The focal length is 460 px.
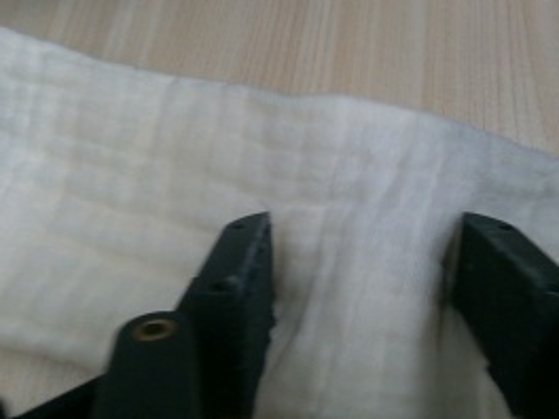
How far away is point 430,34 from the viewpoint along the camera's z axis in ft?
0.48

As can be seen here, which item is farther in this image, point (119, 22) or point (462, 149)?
point (119, 22)

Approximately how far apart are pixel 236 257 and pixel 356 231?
29 millimetres

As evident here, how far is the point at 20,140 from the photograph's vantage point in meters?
0.14

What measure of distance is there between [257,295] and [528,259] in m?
0.05

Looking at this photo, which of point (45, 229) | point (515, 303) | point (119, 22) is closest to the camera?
point (515, 303)

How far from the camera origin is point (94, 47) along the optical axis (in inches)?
6.05

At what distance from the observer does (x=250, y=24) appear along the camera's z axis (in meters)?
0.15

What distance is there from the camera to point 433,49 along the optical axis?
0.14 meters

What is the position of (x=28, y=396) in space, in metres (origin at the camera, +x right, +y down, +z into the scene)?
(-0.052, 0.039, 0.100)

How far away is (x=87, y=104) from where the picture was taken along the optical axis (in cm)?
14.2

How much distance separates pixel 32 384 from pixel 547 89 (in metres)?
0.16

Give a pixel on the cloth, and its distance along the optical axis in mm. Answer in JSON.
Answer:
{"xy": [87, 212], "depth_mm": 128}

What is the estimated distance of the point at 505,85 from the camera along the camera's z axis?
0.442 ft

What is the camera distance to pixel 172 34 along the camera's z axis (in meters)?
0.15

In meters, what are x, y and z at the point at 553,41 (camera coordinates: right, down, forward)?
(0.088, -0.054, 0.140)

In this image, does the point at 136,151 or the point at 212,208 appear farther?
the point at 136,151

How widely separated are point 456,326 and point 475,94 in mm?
77
